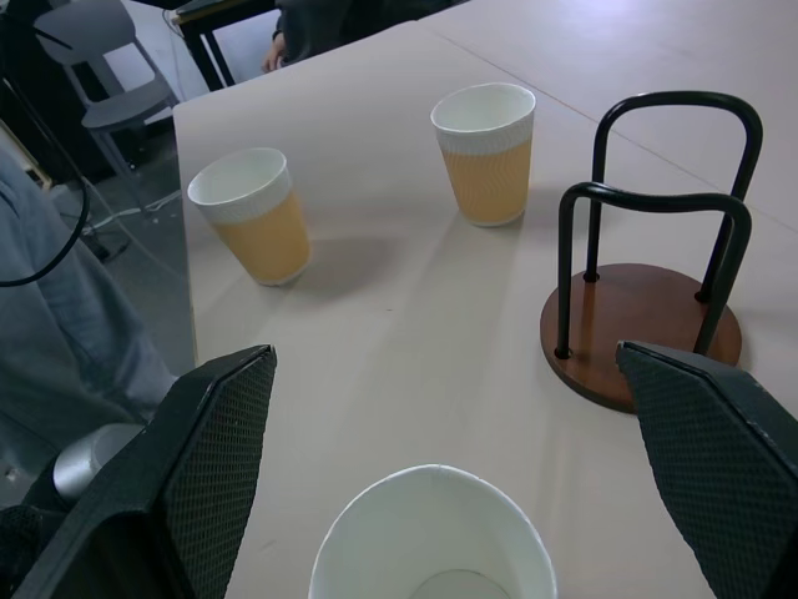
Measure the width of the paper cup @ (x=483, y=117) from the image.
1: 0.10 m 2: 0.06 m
2: 0.06 m
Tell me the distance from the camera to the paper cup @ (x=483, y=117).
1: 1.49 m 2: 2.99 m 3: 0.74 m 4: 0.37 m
4: 0.37 m
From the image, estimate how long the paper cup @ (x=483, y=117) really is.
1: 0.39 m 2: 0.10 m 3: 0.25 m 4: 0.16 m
2: 0.10 m
